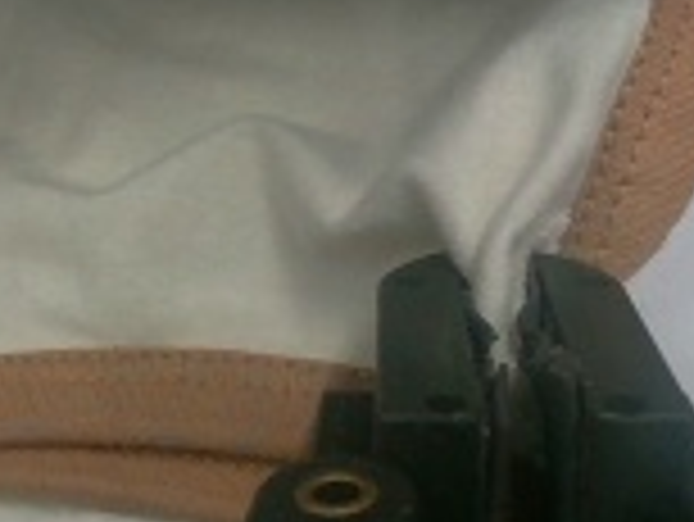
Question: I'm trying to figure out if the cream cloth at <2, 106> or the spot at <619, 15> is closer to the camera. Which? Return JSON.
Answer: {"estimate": "spot at <619, 15>"}

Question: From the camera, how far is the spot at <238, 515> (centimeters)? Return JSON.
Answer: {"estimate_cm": 9.9}

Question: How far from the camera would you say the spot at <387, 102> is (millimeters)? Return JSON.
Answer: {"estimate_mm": 127}

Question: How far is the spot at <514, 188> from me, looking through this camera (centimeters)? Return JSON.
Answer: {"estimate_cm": 10.8}

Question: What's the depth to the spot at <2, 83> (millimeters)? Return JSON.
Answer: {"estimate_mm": 141}

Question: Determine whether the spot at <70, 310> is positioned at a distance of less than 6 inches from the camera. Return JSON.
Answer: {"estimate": true}

